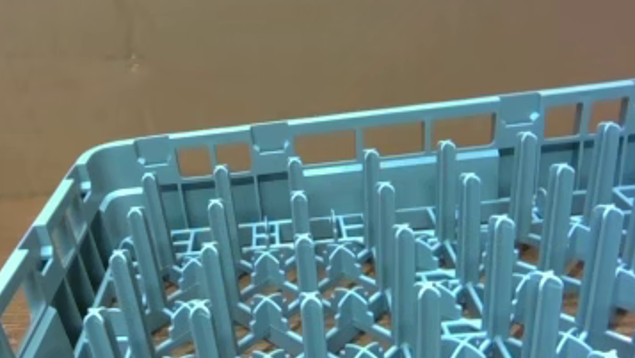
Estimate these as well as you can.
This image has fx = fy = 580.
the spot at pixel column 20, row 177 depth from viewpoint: 60 centimeters
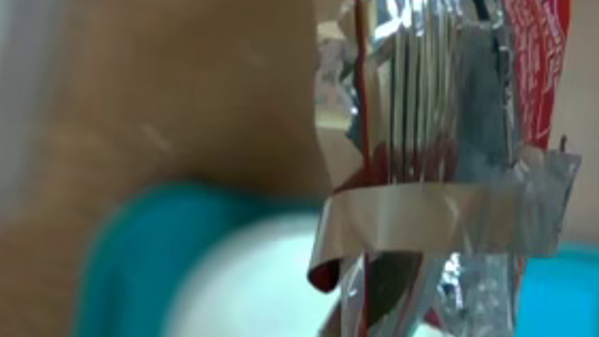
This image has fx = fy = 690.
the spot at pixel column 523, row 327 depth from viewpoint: 32 centimeters
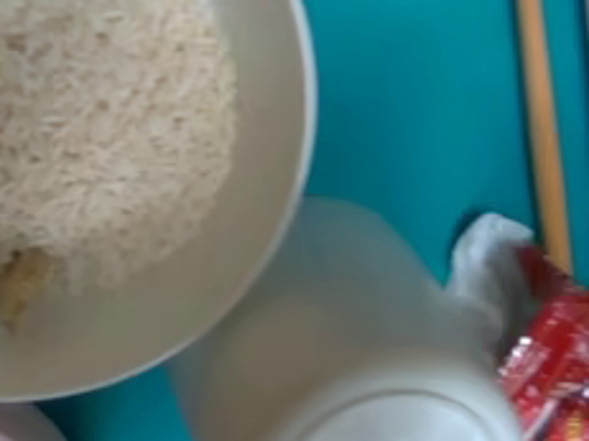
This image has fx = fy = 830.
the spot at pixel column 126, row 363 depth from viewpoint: 17 centimeters
